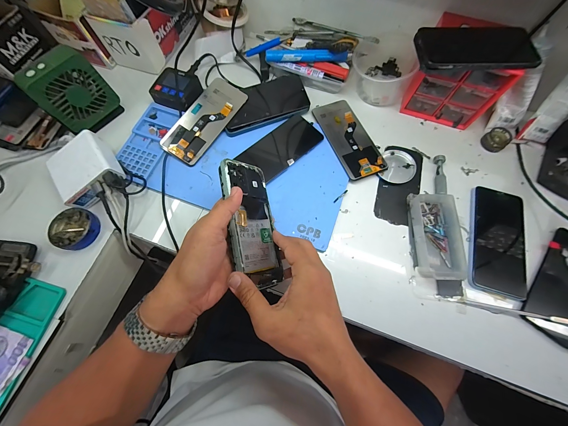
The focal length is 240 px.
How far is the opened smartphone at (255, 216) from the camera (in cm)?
31.3
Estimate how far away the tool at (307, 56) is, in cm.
45.0
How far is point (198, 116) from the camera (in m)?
0.419
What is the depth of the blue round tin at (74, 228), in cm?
36.5
